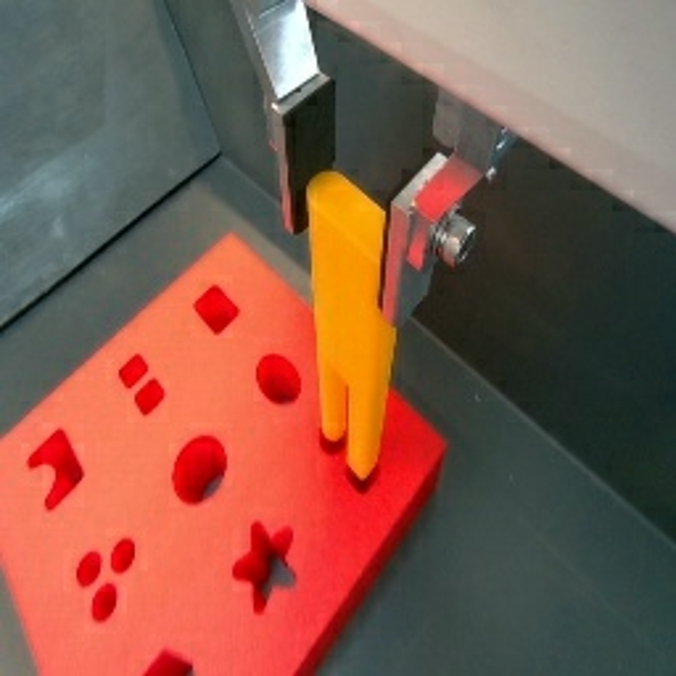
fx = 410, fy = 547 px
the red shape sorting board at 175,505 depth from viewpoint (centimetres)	25.9
